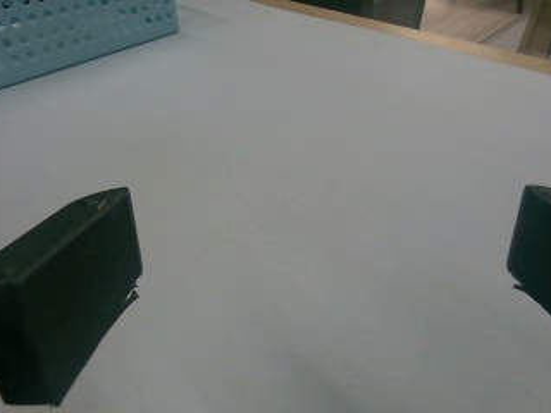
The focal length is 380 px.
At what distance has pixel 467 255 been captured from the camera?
19.6 cm

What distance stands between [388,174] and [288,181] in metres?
0.068

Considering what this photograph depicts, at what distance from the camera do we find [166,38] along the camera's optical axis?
0.470m

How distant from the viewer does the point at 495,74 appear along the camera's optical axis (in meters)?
0.362

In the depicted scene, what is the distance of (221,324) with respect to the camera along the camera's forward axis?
176 millimetres

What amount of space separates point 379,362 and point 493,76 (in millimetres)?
332

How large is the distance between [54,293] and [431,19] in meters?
3.085

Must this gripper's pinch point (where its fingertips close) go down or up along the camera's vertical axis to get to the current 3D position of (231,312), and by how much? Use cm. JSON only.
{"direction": "down", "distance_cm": 4.4}

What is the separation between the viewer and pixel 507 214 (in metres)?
0.216

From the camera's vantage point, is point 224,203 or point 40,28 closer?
point 224,203

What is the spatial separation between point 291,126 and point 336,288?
16.0 cm

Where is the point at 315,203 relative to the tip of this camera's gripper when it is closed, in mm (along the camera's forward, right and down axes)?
(122, 10, -8)

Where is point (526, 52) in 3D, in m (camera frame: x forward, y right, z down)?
(1.305, 0.916, -0.564)

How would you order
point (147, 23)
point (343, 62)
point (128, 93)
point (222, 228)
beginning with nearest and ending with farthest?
point (222, 228), point (128, 93), point (343, 62), point (147, 23)

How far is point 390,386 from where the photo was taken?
0.148 meters

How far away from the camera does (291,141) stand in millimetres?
288

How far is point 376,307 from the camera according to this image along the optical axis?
0.176 metres

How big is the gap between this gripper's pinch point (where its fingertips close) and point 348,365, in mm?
77

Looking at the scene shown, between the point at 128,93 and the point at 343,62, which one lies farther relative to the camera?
the point at 343,62

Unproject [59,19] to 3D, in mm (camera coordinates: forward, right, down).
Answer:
(380, -213, -185)

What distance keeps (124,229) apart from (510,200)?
0.751ft

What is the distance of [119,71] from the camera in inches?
15.72

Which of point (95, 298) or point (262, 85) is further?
point (262, 85)

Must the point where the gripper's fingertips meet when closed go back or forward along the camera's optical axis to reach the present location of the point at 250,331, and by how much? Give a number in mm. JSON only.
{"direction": "forward", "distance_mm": 60}

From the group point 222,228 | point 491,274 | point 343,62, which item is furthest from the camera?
point 343,62

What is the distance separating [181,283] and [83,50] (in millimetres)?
333

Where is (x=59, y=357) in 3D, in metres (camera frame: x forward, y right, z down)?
(0.065, -0.036, 0.026)
